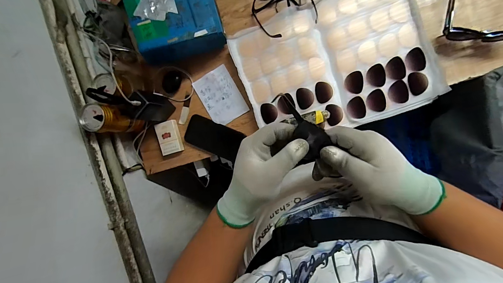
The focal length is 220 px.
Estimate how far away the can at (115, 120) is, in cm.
53.3
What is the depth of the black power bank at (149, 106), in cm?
55.1
